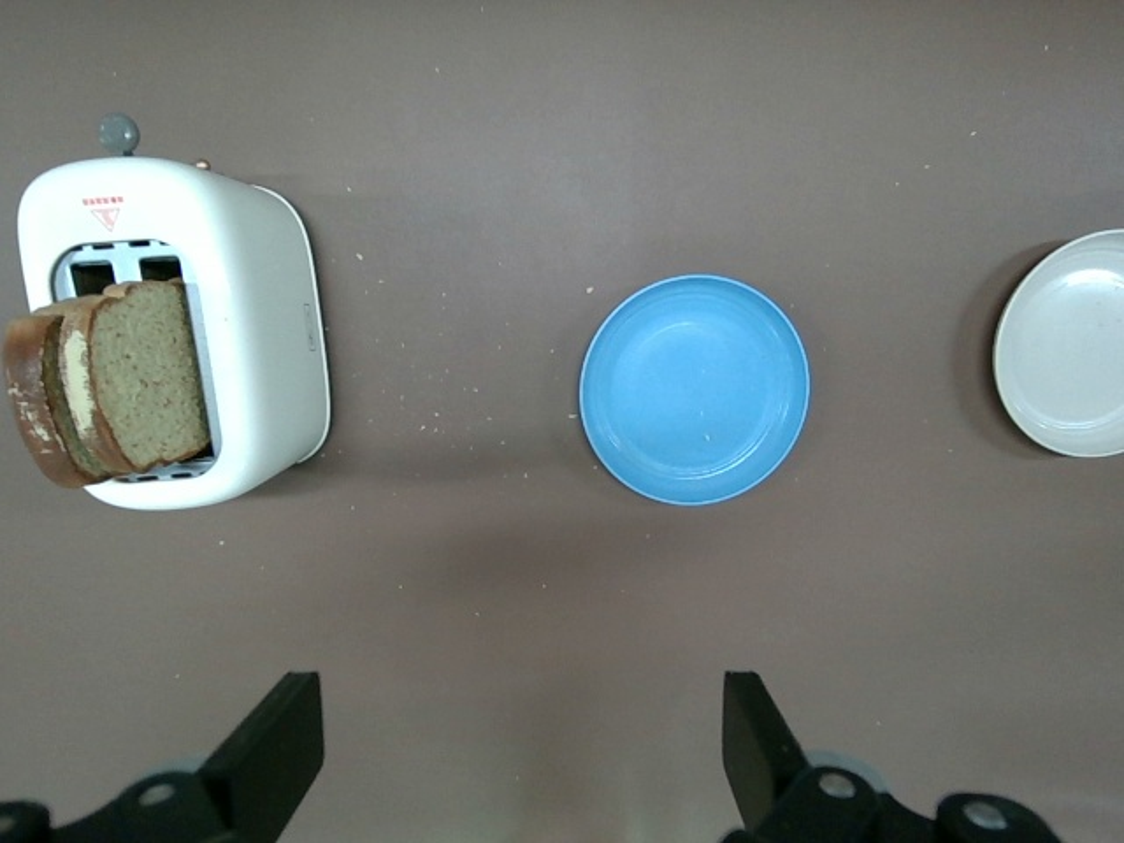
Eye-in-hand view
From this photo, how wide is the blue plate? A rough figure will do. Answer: It measures about 20 centimetres.
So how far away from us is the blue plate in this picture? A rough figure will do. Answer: It's about 60 centimetres away.
